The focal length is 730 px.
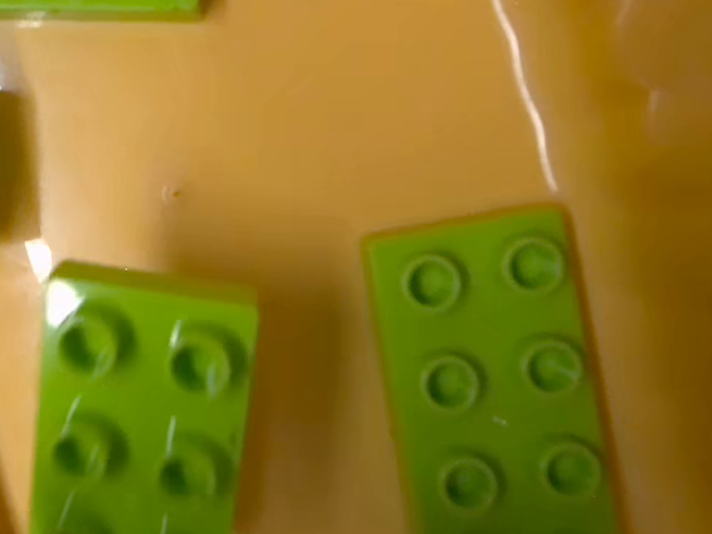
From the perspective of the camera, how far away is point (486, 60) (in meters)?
0.146

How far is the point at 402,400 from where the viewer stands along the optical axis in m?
0.140

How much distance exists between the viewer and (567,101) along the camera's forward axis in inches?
5.65

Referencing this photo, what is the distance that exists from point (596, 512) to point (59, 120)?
11.4 cm

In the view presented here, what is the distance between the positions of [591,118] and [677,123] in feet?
0.064

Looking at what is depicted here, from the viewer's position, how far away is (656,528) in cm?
15.2

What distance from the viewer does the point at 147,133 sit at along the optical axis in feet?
0.458

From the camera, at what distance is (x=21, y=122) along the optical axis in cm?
13.5

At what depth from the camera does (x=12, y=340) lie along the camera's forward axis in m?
0.140

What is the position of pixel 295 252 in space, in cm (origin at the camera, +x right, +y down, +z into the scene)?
(-1.2, -0.3, 14.6)

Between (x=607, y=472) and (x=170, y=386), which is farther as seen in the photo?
(x=607, y=472)

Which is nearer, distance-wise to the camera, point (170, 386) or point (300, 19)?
point (170, 386)

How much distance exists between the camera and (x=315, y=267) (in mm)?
146

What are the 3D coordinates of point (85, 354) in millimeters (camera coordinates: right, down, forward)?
(-42, 14, 113)

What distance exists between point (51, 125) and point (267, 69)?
0.044m

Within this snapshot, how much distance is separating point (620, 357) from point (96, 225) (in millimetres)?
94

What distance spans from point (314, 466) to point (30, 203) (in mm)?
73

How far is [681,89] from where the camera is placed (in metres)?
0.120

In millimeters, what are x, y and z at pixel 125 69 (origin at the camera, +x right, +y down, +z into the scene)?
(-44, -36, 138)

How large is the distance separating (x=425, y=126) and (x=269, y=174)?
2.9cm

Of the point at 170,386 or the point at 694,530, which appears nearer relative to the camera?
the point at 170,386
